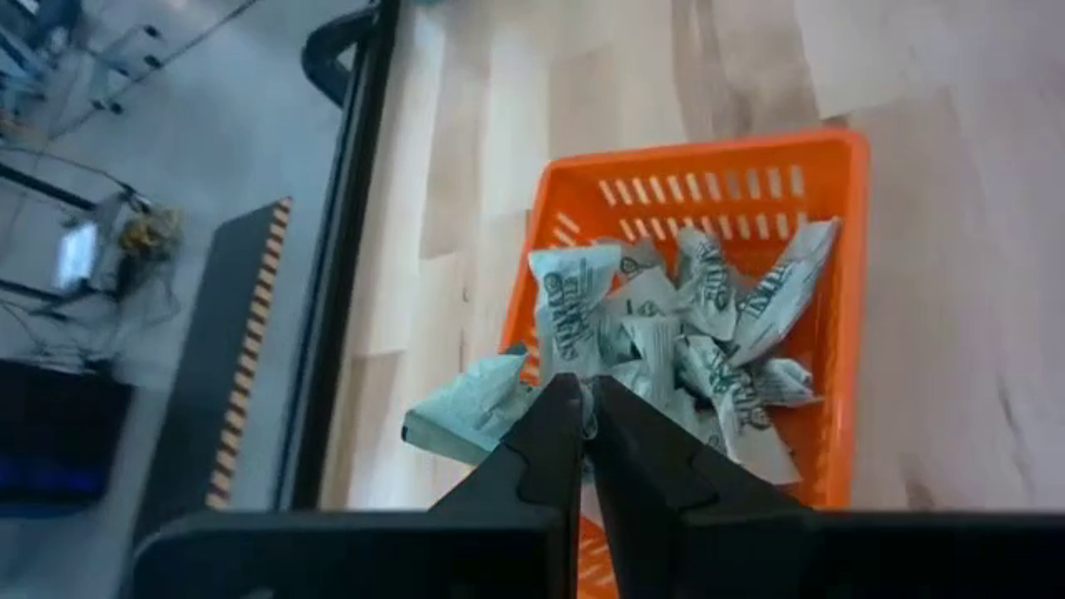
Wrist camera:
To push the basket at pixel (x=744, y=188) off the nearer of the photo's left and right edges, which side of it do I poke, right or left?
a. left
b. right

a. left

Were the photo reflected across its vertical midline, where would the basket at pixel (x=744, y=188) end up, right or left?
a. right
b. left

b. left

